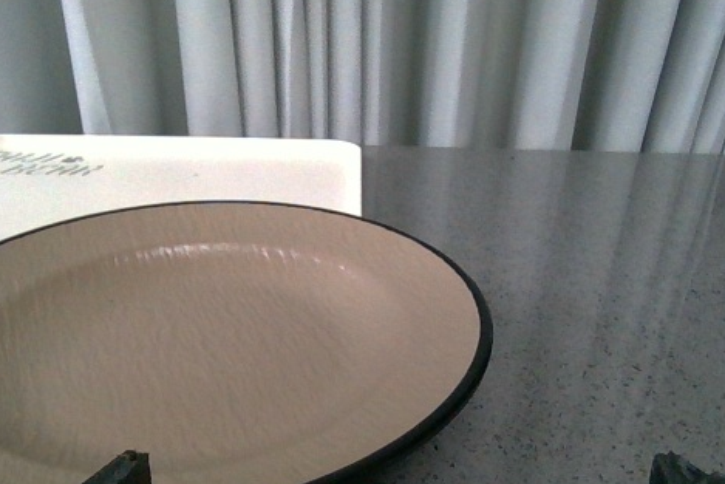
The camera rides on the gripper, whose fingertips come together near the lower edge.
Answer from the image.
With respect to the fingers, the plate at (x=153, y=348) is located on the left.
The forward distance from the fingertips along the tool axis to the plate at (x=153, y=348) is 14.7 centimetres.
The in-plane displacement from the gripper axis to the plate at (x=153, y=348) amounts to 8.7 centimetres to the left and 6.7 centimetres down.
